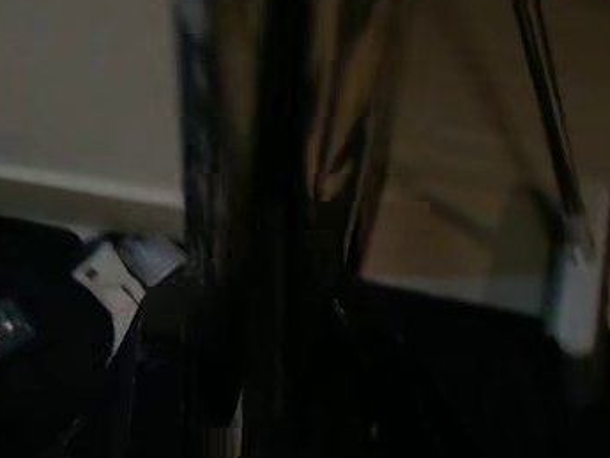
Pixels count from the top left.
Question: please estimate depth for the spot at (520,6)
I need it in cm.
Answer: 53.9 centimetres

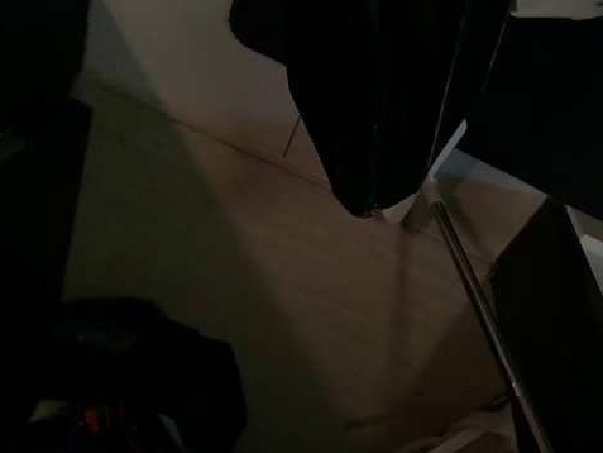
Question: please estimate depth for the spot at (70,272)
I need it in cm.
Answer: 108.0 centimetres

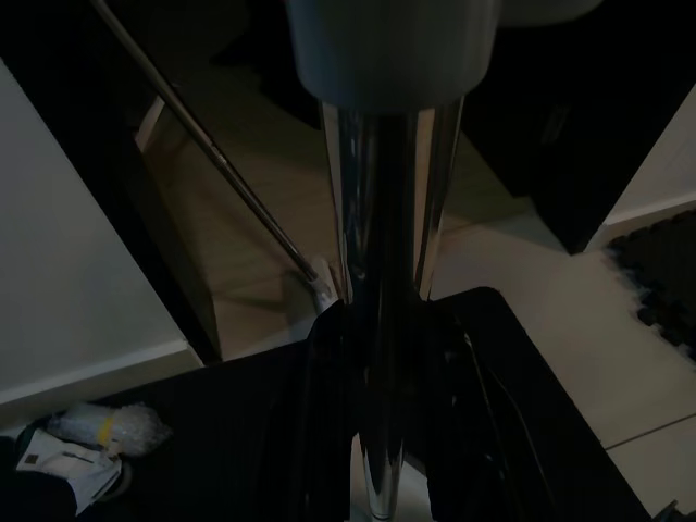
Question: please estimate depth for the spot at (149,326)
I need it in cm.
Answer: 66.6 centimetres

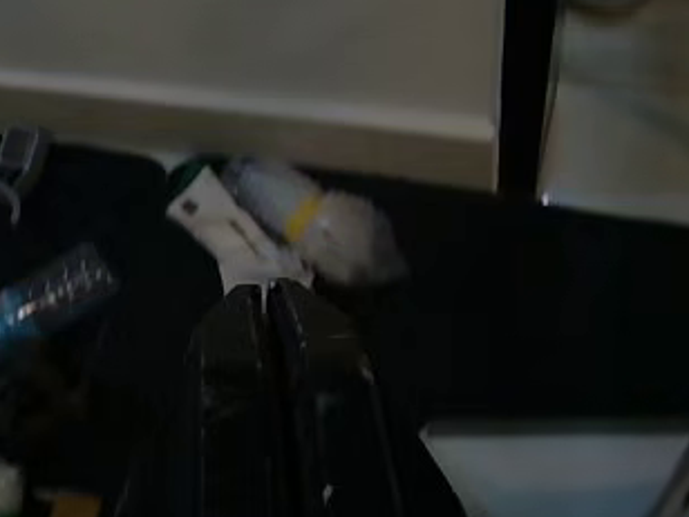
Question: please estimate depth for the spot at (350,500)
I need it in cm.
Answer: 7.2 centimetres

